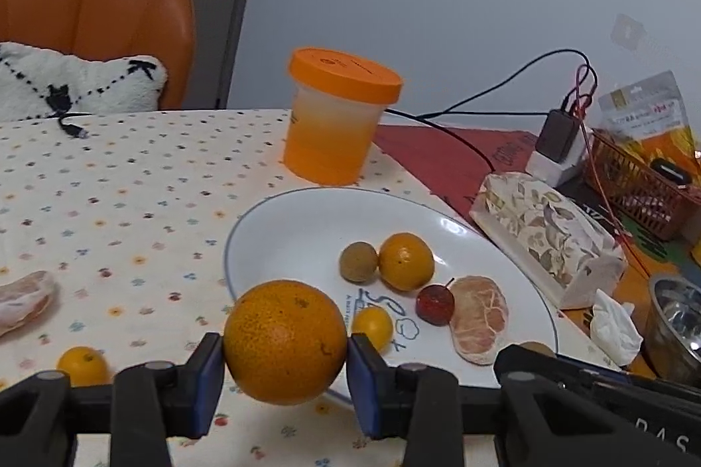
Query: what is distance of the steel bowl to the camera
1: 171mm
2: 332mm
3: 643mm
Result: 2
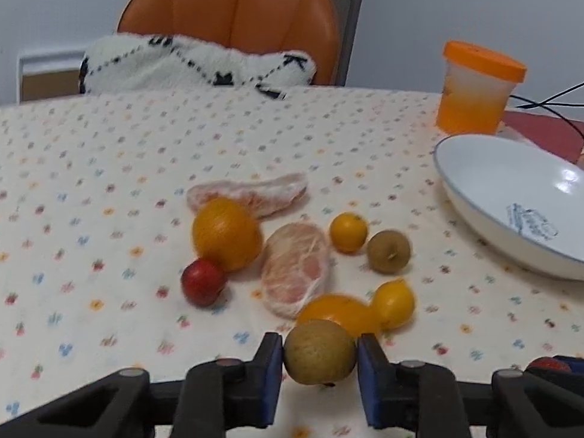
Query: what is distance of the brownish round fruit located at (318, 347) to the camera
1: 273mm
2: 141mm
Result: 2
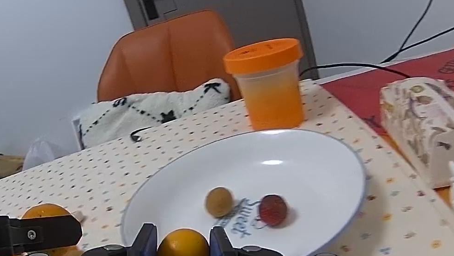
Query: what is distance of the red berry located at (271, 210) to the camera
1: 264mm
2: 480mm
Result: 1
